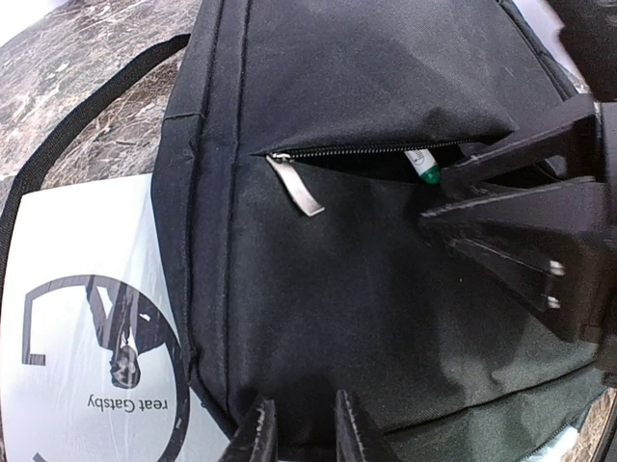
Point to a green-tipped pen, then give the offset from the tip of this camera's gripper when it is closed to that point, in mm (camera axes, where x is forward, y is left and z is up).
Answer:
[425, 169], offset (55, -57, 84)

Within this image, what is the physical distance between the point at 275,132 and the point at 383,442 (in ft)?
0.370

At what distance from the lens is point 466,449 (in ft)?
0.336

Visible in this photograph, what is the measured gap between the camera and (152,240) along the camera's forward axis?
146 mm

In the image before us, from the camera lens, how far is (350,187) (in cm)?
13.6

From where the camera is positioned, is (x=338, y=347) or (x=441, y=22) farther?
(x=441, y=22)

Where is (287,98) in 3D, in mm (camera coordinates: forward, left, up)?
(131, 5, 56)

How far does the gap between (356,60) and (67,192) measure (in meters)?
0.166

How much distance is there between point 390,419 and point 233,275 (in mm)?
75

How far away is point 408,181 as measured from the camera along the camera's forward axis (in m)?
0.148

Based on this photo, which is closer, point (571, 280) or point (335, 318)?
point (571, 280)

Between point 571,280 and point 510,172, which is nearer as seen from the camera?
point 571,280

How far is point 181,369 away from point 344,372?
6.8cm

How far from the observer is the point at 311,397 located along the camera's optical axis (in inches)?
3.89

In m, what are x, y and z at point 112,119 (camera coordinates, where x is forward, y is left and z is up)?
(0.200, 0.134, 0.080)

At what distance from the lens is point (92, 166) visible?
18.4cm

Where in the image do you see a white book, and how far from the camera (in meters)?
(87, 318), 0.127 meters

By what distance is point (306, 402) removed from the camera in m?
0.098

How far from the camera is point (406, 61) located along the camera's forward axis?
0.435 feet
